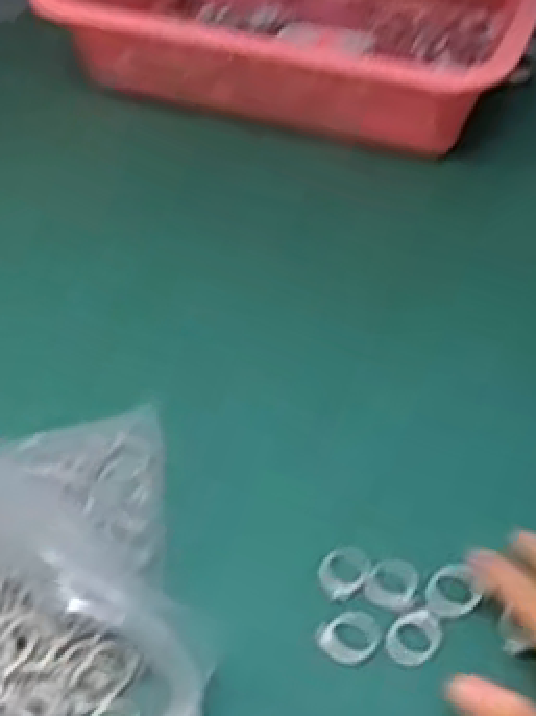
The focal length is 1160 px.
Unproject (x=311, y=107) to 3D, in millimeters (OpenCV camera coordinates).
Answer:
(27, -158, 737)

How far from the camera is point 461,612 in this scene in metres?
0.51

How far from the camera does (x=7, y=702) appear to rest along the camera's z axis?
1.549ft

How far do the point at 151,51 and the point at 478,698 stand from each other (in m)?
0.48

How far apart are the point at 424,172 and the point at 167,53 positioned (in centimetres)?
18.3

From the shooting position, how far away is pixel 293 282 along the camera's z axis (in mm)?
664

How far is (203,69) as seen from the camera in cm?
74.8

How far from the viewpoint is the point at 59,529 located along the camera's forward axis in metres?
0.52

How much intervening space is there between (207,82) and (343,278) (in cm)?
17.8

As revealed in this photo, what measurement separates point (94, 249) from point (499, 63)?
9.99 inches

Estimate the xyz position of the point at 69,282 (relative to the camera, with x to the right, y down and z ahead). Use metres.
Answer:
(-0.116, -0.044, 0.672)

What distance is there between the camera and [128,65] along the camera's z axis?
0.76 metres

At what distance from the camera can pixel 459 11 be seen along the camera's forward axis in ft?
2.72

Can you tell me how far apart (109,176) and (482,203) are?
0.23m

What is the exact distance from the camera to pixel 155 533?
1.779 ft

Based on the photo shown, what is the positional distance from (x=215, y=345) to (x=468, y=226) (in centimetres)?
16.7

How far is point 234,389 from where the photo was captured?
628 mm

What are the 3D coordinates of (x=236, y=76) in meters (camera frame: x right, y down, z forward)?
(-0.021, -0.180, 0.747)
